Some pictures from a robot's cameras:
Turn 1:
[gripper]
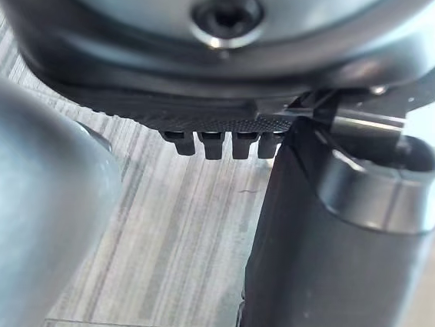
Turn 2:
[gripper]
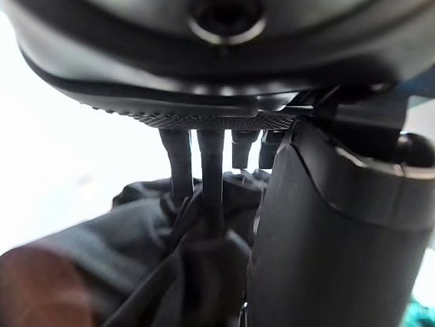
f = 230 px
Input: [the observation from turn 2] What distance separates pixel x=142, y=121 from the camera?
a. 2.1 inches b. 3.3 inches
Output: b
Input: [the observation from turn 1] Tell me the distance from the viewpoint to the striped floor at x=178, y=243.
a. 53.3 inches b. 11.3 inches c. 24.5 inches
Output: c
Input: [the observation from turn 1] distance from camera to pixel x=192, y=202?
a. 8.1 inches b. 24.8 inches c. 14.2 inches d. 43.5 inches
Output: b
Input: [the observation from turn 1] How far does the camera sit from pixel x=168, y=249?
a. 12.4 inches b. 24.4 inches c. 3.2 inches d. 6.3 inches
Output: b
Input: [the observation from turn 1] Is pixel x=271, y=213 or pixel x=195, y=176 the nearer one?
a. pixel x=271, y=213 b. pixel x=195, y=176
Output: a
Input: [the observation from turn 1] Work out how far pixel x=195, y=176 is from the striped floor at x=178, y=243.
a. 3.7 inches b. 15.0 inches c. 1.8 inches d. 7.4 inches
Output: d
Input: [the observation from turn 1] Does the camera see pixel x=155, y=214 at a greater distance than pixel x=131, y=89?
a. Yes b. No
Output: a
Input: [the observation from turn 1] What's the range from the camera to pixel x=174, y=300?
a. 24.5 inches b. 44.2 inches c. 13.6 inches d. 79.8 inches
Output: a
